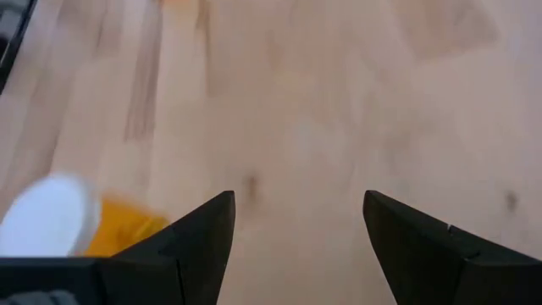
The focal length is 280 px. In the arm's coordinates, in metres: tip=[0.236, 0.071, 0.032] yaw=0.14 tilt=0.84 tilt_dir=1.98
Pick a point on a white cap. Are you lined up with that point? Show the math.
White cap: pixel (49, 224)
Where the gripper would land, going straight down: (314, 221)
Error right in the image ≈ -0.098 m
Error up in the image ≈ -0.009 m
Image right, in the arm's axes = (cos(yaw), sin(yaw)) = (cos(0.14), sin(0.14)) = (0.990, 0.140)
Image up, in the arm's axes = (-sin(yaw), cos(yaw)) = (-0.140, 0.990)
Move = error right · image right + error up · image up = -0.098 · (0.990, 0.140) + (-0.009) · (-0.140, 0.990) = (-0.096, -0.023) m
New position = tip + move = (0.236, 0.071) + (-0.096, -0.023) = (0.140, 0.048) m
Distance to move = √((-0.096)² + (-0.023)²) = 0.099 m
Lined up (within 0.02 m)? 0.099 ≥ 0.02, so no
